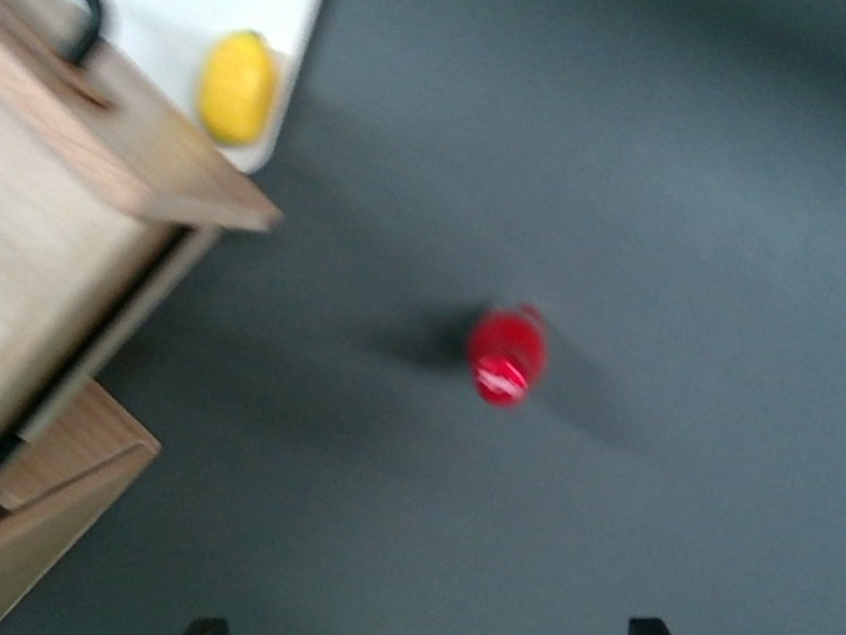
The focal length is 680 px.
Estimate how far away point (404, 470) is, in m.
0.608
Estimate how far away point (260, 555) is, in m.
0.645
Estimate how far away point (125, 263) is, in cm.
28.3
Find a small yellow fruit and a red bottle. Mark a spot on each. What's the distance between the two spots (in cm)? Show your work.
Small yellow fruit: at (239, 72), depth: about 48.5 cm
Red bottle: at (509, 337), depth: about 43.0 cm
Gap across the image: about 27.5 cm
Depth gap = 48.5 - 43.0 = 5.5 cm
Straight-line distance = sqrt(gap across the image^2 + depth gap^2) = sqrt(27.5^2 + 5.5^2) = 28.0 cm
